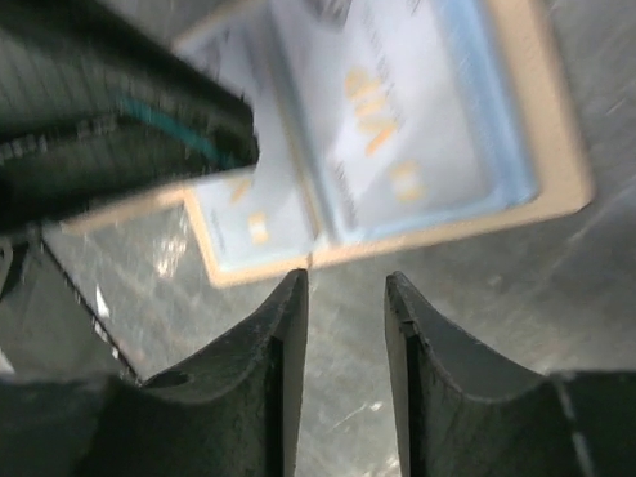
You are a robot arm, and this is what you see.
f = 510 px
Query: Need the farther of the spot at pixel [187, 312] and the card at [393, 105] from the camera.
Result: the spot at pixel [187, 312]
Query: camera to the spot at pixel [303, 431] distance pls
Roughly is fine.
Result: about 23cm
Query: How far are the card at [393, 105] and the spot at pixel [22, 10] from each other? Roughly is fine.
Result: about 10cm
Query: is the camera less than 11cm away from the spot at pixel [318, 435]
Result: no
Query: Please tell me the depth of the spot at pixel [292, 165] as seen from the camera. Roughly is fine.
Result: about 19cm
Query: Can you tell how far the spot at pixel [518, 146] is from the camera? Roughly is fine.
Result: about 14cm
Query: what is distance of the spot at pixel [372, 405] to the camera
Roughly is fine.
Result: about 20cm
